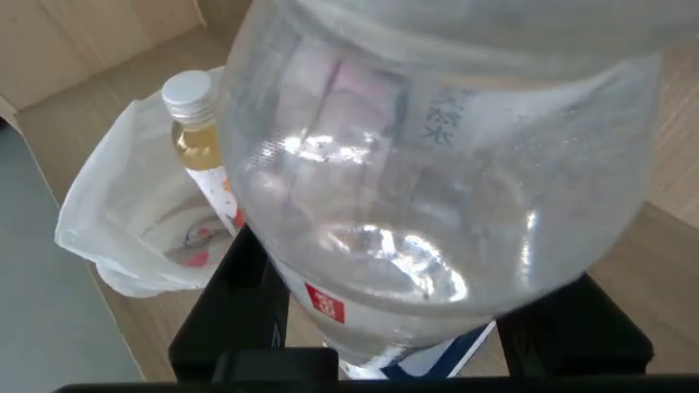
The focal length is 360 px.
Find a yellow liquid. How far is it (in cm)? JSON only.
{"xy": [194, 141], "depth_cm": 26.6}
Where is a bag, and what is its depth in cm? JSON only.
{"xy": [139, 224], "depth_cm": 36.2}
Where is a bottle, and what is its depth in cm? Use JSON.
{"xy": [188, 87], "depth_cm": 24.6}
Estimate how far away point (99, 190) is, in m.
0.292
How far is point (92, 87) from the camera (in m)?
0.570
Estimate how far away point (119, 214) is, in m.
0.323
